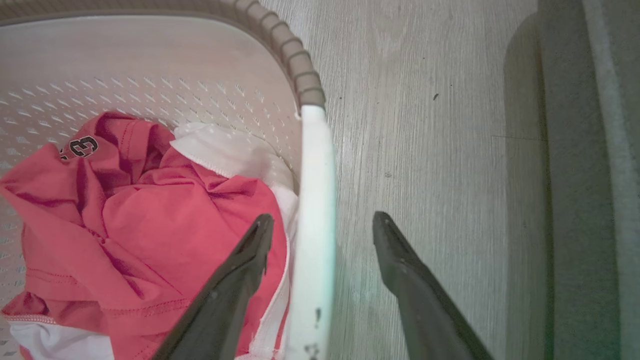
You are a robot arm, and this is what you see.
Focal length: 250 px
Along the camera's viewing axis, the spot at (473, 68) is 250 millimetres out.
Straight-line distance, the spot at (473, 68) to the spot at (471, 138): 78 millimetres.
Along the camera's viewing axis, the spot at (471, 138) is 234 millimetres out.
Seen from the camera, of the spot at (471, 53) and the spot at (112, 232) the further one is the spot at (471, 53).
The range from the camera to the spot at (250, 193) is 192 millimetres.
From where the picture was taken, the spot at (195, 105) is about 185 millimetres away.
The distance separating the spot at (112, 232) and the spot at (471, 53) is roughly 358 millimetres.
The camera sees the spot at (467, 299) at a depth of 201 millimetres.
